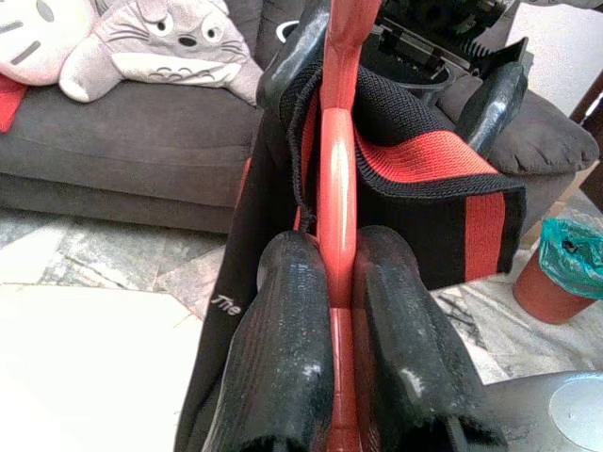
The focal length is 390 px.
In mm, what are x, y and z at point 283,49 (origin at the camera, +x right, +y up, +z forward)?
(-9, 72, 153)

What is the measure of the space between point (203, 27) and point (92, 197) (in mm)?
515

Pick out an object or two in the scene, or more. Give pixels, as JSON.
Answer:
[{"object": "red hanger", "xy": [337, 188]}]

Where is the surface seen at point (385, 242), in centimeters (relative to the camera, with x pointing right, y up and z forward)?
(1.9, -0.4, 8.8)

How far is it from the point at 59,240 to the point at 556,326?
1.501 meters

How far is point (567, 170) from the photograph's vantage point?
1.007m

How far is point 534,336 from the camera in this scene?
1.132 metres

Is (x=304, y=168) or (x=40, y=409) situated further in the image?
(x=40, y=409)

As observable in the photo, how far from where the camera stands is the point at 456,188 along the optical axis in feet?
0.350

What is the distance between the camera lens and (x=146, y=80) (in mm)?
955

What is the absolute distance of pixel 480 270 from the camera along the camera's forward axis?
0.394 ft

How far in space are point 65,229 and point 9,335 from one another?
0.336m

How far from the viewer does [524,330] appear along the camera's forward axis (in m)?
1.143

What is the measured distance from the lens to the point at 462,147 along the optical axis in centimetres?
11.2

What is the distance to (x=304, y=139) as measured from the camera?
0.116 metres

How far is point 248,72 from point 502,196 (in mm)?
1024

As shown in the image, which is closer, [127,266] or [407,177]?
[407,177]

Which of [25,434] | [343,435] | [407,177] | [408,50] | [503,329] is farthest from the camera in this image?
[503,329]
